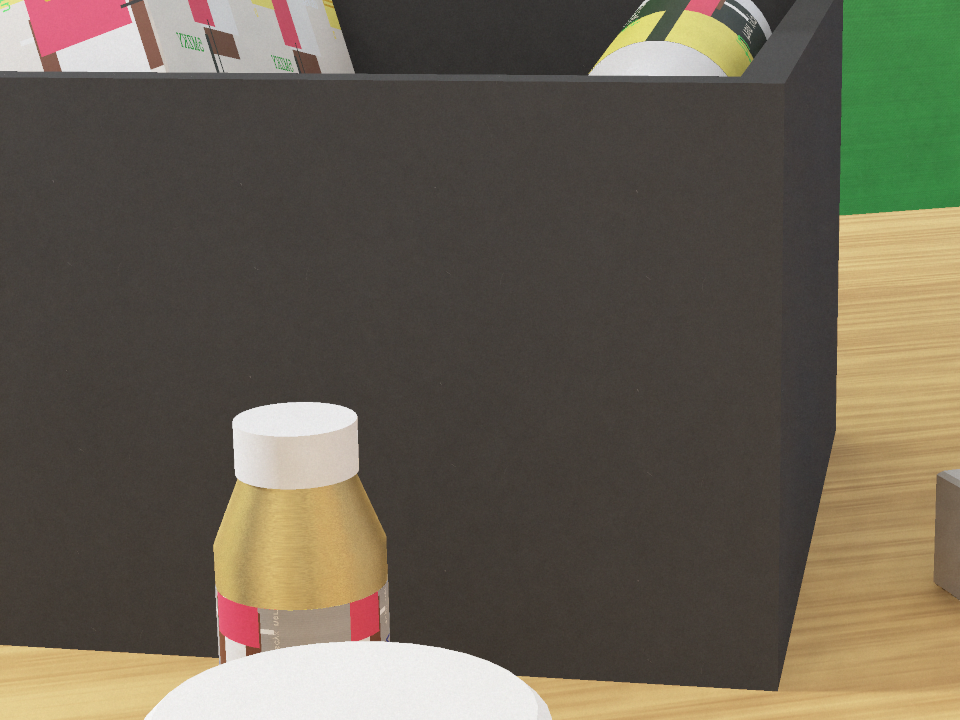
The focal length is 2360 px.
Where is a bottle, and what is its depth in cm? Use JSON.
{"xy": [298, 536], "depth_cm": 55.7}
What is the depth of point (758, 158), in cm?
62.2
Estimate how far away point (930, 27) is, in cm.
405.8
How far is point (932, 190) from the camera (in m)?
4.13
